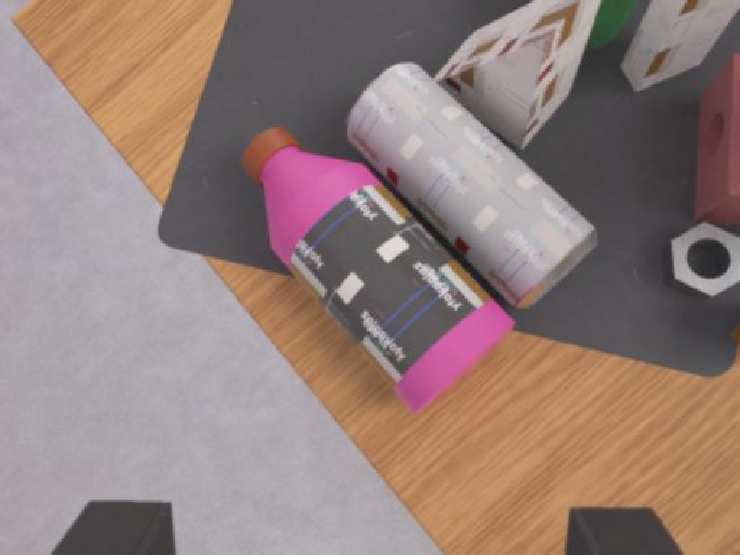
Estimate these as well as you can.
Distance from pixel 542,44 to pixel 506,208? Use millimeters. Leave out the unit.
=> 71
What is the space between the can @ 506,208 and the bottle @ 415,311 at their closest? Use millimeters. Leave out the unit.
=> 6
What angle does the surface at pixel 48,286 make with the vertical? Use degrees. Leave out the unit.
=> 90
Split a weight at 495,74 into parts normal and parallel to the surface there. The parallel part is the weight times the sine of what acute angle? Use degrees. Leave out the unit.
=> 90
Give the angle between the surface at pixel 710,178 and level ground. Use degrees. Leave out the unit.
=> 90
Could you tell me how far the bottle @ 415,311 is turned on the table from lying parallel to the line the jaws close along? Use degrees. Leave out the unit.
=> 48
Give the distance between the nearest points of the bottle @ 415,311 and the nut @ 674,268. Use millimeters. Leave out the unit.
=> 82
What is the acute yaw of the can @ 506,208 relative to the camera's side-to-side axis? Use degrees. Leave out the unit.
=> 48
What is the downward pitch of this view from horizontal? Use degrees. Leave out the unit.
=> 75
